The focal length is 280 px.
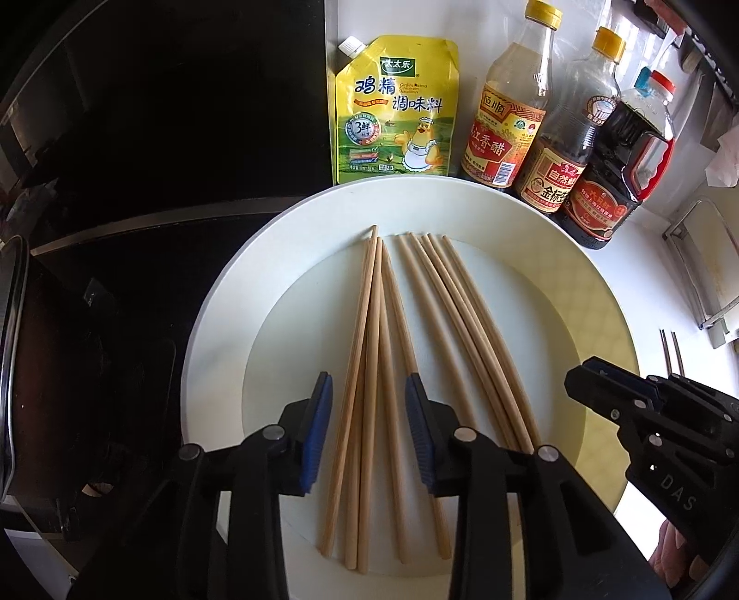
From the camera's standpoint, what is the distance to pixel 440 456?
7.3cm

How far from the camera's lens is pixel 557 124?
0.186m

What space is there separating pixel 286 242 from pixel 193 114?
0.156 m

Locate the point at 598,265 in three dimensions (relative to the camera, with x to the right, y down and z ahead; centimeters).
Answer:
(29.3, -5.9, 27.0)

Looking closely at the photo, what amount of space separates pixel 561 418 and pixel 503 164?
233mm

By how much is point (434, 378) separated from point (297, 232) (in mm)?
132

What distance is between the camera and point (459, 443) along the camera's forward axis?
0.242ft

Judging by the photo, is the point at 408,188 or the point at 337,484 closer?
the point at 337,484

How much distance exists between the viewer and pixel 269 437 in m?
0.076

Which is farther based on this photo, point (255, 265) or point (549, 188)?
point (549, 188)

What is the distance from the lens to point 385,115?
9.04 inches

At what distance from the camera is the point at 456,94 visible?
211 millimetres

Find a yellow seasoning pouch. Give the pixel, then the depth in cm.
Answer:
[397, 111], 22.8 cm

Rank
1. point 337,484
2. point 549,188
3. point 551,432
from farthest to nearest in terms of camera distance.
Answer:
1. point 549,188
2. point 551,432
3. point 337,484

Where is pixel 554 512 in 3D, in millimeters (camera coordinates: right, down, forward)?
(44, 47, 43)

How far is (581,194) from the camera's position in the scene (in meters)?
0.239

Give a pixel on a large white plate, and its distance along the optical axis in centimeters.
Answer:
(222, 323), 14.6 centimeters

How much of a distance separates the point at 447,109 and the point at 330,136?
0.410ft

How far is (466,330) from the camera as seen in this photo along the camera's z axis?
19.1 centimetres

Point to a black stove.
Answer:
[139, 139]
